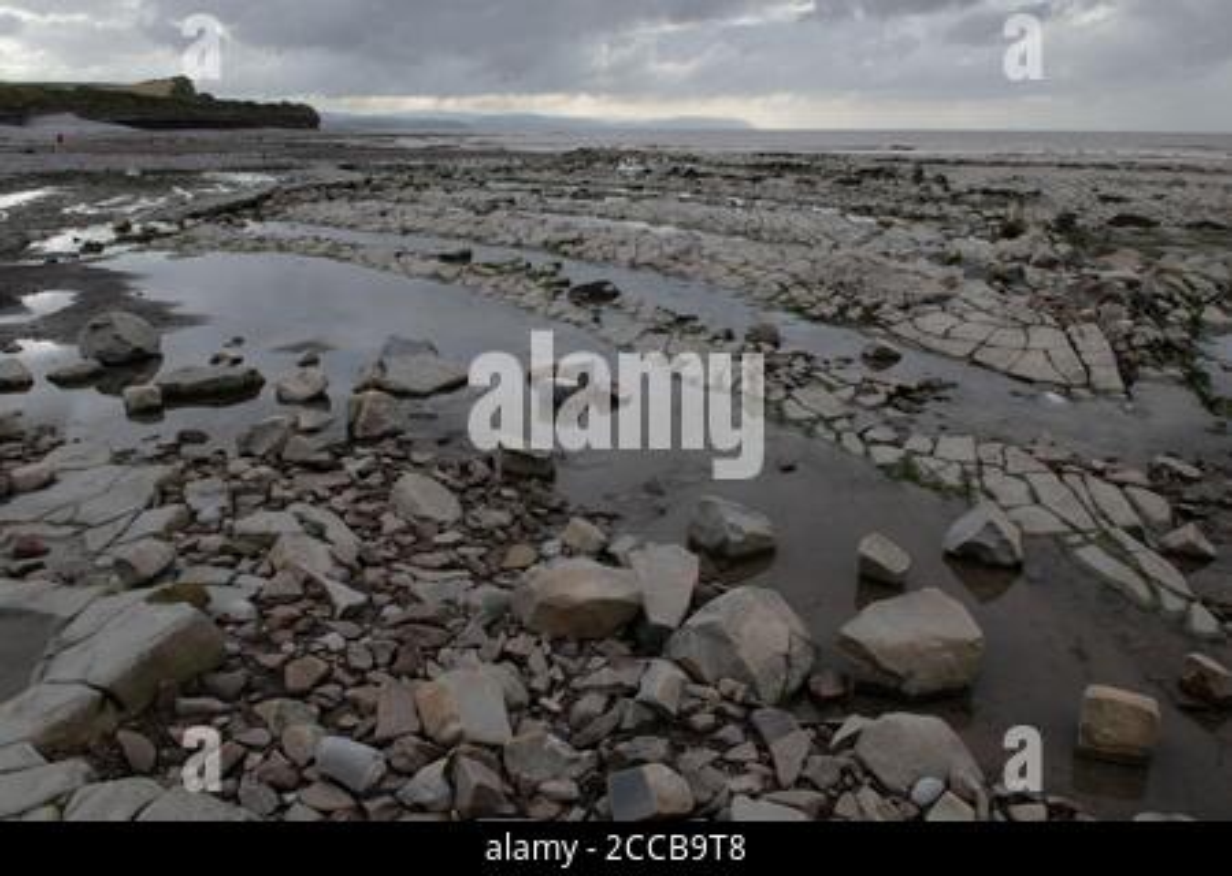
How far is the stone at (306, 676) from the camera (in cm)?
560.5
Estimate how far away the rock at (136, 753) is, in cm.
480.5
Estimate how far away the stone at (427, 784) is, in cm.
465.2
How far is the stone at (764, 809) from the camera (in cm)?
457.4
